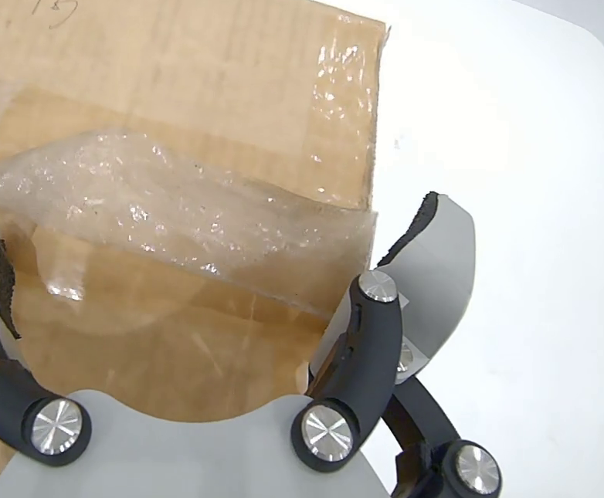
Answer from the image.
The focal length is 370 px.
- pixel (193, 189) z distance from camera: 5.1 inches.
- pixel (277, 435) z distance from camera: 2.7 inches.
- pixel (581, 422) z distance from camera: 15.6 inches.
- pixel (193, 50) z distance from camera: 5.4 inches.
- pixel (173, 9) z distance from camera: 5.4 inches.
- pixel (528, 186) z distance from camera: 16.5 inches.
